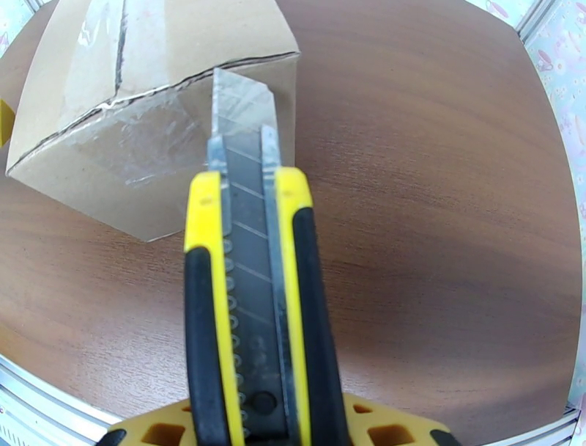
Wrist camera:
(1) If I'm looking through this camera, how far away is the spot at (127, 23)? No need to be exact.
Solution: 10 centimetres
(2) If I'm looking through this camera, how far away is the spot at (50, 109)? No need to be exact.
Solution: 9 centimetres
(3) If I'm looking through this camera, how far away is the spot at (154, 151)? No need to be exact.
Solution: 12 centimetres
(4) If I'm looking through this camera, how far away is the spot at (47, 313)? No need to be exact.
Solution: 23 centimetres
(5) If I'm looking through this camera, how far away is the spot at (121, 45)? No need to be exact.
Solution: 9 centimetres
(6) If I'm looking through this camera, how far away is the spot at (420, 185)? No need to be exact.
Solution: 26 centimetres
